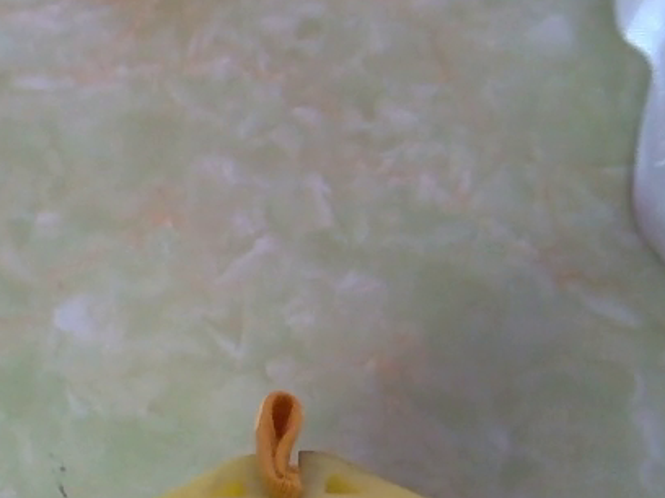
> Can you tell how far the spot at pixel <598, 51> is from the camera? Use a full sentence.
Seen from the camera, the spot at pixel <598, 51> lies at a depth of 295mm.
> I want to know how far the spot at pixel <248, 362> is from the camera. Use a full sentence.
Judging by eye, the spot at pixel <248, 362> is 254mm from the camera.
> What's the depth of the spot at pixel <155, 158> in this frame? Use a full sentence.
The estimated depth of the spot at pixel <155, 158> from the camera is 278mm.
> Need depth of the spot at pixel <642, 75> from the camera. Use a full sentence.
In this image, the depth of the spot at pixel <642, 75> is roughly 292mm.
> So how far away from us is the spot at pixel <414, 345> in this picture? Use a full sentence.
The spot at pixel <414, 345> lies at roughly 258mm from the camera.
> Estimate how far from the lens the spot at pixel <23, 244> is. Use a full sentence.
The distance between the lens and the spot at pixel <23, 244> is 266mm.
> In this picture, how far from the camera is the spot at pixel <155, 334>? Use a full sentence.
The camera is separated from the spot at pixel <155, 334> by 257mm.
